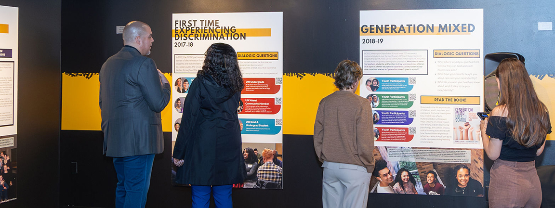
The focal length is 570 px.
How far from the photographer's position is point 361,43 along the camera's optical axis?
5.36 m

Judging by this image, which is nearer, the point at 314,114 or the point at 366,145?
the point at 366,145

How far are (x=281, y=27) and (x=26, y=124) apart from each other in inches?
97.4

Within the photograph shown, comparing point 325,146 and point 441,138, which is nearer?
point 325,146

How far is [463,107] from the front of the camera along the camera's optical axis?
199 inches

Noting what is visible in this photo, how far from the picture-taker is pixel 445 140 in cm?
515

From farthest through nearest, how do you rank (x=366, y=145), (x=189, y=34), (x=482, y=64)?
1. (x=189, y=34)
2. (x=482, y=64)
3. (x=366, y=145)

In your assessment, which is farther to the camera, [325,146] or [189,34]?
[189,34]

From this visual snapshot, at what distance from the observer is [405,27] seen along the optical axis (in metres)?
5.19

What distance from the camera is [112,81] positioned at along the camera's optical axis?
14.9ft

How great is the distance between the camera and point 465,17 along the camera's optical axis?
503 cm

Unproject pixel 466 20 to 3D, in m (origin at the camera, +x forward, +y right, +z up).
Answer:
(5.02, 1.73, 0.76)

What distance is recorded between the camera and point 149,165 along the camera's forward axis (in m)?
4.68

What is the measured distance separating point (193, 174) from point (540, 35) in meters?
3.20

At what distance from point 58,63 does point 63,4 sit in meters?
0.89

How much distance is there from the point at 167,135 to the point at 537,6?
12.7ft

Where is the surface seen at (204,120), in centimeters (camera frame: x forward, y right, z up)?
(412, -50, -11)

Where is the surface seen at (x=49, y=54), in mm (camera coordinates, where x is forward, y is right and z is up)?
(5806, -2140, 480)

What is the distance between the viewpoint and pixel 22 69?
18.1 feet

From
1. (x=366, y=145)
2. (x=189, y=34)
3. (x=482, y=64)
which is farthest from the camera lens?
(x=189, y=34)

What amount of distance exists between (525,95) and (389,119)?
2308mm

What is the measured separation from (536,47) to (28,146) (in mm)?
4714

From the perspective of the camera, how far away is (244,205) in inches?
231
